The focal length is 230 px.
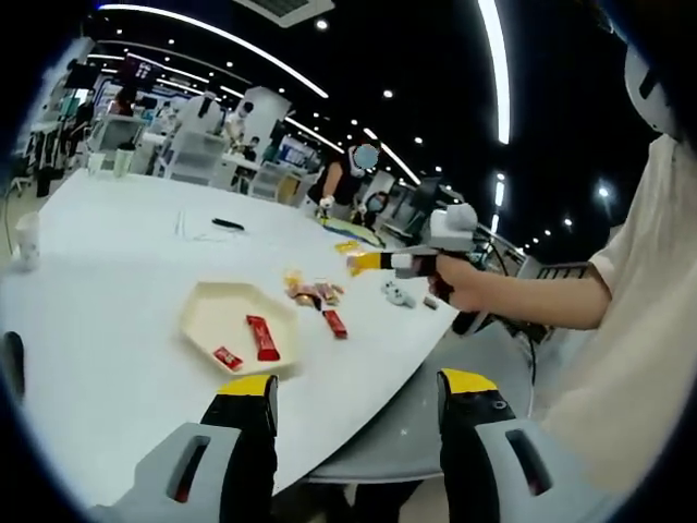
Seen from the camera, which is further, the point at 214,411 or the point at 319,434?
the point at 319,434

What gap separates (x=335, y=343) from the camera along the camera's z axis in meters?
0.450

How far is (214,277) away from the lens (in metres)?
0.424

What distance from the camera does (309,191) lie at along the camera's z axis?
1.874 meters

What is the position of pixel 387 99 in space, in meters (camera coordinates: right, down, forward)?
(0.637, -3.042, 3.368)

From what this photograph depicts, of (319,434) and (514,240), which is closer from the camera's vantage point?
(319,434)

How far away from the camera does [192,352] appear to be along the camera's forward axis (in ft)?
0.818

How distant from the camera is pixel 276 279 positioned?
0.556m

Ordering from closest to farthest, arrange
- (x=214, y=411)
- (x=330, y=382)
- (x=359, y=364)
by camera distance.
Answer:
1. (x=214, y=411)
2. (x=330, y=382)
3. (x=359, y=364)

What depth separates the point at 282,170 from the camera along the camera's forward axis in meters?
2.972

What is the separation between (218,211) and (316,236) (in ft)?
1.580

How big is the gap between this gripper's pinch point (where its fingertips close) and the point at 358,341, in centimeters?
39.2

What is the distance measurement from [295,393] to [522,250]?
606.3 cm

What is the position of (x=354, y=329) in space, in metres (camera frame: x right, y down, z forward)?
(0.005, 0.148, 0.534)

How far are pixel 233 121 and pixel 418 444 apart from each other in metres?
4.531

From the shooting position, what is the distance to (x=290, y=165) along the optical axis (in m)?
4.856

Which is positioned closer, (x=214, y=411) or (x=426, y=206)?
(x=214, y=411)

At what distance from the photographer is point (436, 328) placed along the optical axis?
0.789m

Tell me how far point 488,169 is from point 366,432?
4910 mm

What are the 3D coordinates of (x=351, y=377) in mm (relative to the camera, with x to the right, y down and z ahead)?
(-2, 198, 381)

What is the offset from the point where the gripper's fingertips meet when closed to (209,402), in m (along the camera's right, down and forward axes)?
(-0.169, 0.113, 0.079)

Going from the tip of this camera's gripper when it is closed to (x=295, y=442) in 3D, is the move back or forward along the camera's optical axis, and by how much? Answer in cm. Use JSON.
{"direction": "forward", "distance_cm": 9.3}

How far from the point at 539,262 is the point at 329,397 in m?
6.200

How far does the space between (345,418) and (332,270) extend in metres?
0.565

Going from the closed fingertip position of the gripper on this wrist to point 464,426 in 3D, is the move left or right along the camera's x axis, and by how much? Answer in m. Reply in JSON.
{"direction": "right", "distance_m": 0.039}

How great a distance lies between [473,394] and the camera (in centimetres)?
7.3

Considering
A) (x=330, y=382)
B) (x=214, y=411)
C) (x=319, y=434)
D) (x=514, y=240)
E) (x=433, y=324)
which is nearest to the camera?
(x=214, y=411)
